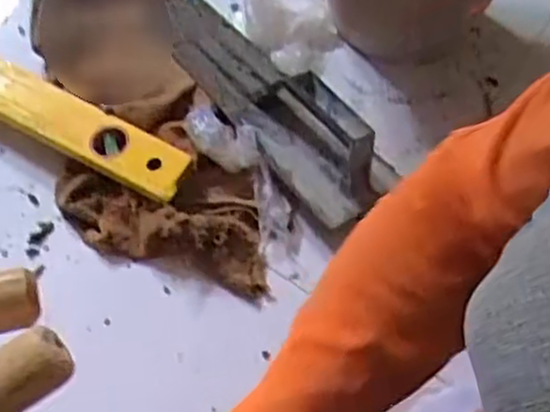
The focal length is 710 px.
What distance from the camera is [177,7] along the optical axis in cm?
73.6

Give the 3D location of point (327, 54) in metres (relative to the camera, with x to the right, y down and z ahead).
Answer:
(0.056, -0.161, 0.748)

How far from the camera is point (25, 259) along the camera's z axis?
0.610 metres

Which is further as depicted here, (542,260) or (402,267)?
(402,267)

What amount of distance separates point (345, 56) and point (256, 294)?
0.292 metres

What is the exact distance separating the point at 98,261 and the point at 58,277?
1.38 inches

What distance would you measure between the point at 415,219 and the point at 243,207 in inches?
10.62

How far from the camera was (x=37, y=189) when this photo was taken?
0.641 meters

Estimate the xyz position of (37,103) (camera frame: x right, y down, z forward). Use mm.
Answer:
(-216, -93, 644)

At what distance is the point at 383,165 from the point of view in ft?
2.215

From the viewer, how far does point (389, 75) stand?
29.76 inches

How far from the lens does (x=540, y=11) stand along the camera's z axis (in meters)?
0.847

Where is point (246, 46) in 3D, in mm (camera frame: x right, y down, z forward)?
(-29, -165, 734)

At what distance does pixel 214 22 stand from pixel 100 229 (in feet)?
0.911

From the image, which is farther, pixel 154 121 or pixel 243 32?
pixel 243 32

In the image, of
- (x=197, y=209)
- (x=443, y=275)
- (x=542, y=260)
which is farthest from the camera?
(x=197, y=209)

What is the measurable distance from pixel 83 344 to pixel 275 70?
33.6cm

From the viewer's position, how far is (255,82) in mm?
700

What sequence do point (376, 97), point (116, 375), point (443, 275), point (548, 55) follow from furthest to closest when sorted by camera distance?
point (548, 55)
point (376, 97)
point (116, 375)
point (443, 275)

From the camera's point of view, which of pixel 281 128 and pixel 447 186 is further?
pixel 281 128

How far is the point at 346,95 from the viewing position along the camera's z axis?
28.51 inches

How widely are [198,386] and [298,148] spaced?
9.34 inches

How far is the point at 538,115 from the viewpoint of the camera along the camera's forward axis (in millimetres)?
342
